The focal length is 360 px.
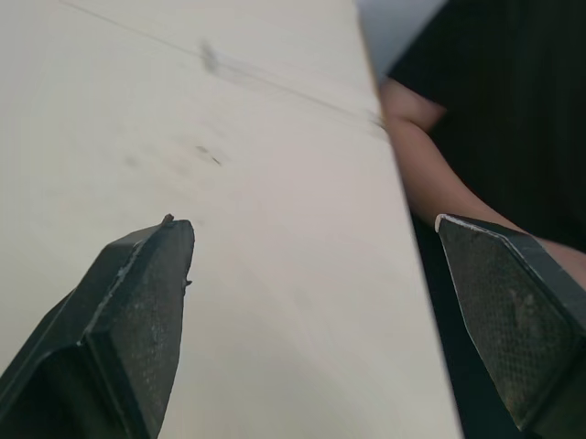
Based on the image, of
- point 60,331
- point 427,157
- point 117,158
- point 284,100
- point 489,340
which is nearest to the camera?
point 60,331

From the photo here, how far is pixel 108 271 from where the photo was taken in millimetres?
65

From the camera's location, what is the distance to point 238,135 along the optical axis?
24.3 centimetres

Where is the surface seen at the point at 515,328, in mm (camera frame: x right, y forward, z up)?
(42, 67, -20)

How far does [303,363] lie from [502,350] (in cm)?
7.7

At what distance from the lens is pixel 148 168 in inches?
7.46

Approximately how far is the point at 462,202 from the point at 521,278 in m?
0.392

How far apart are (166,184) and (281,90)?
17.7 centimetres

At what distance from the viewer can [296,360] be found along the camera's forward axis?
0.132 metres

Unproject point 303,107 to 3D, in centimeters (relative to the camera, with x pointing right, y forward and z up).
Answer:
(0.9, 31.5, 9.9)

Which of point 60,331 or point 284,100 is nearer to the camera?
point 60,331

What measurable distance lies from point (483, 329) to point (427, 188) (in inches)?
15.49

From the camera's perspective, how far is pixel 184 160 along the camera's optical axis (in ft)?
0.671

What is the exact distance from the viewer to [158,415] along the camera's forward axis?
6.9 cm

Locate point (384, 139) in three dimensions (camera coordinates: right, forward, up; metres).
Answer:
(0.086, 0.340, 0.077)

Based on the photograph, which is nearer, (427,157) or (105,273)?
(105,273)

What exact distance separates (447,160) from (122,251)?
19.06 inches

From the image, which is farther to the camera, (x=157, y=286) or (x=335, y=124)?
(x=335, y=124)

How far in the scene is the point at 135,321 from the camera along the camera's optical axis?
0.204 ft

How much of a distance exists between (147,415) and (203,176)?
15.1cm

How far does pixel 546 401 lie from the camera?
6.1 cm

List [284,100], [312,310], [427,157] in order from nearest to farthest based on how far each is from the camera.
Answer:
[312,310] → [284,100] → [427,157]

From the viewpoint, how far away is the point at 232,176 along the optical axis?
0.689 ft
